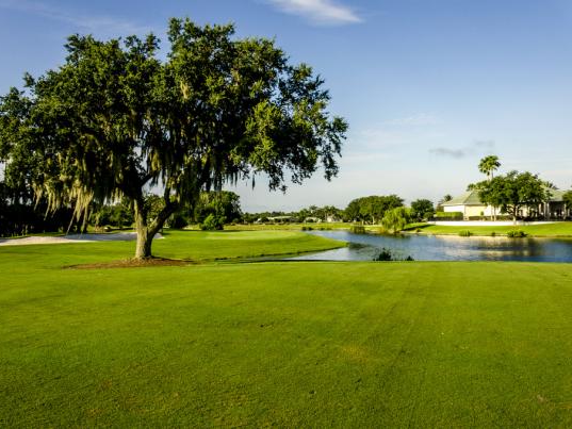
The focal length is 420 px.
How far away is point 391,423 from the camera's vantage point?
4642 millimetres

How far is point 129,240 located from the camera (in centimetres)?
4760

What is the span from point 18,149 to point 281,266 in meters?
13.7

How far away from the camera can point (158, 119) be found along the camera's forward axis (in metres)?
21.7

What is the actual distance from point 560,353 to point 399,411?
3481 mm

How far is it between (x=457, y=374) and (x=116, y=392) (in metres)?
4.57

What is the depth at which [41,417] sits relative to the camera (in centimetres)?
460

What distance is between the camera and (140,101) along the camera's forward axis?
2045cm

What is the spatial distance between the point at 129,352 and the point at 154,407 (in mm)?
1910

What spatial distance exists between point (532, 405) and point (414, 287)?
7.28 m

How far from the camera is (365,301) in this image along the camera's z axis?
1040cm

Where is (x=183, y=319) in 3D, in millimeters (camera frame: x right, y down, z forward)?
(-2081, 2145, 8534)

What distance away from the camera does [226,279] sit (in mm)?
13997

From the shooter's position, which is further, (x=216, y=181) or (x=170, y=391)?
(x=216, y=181)

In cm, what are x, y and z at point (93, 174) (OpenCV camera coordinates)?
(-1021, -214, 2216)

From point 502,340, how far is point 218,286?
7.68m

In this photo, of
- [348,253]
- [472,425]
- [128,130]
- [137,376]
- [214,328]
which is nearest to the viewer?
[472,425]

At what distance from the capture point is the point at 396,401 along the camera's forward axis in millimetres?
5137

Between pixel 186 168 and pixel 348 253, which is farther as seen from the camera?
pixel 348 253

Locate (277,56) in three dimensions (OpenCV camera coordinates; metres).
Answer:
(-0.45, -8.31, 22.18)

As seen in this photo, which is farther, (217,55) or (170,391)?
(217,55)

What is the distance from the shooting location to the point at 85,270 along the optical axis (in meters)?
18.6

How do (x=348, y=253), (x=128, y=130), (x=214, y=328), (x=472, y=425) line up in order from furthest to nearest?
(x=348, y=253) > (x=128, y=130) > (x=214, y=328) > (x=472, y=425)
